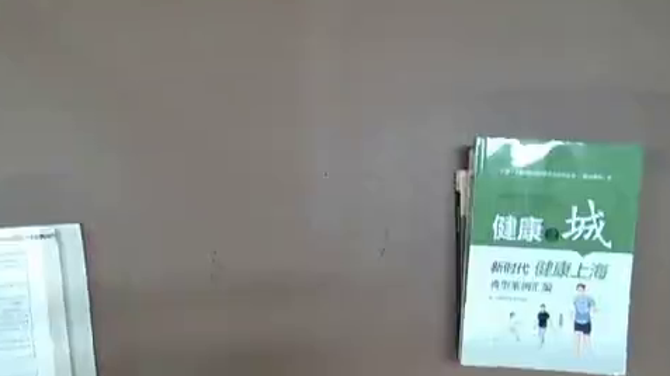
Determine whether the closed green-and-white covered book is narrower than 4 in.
No.

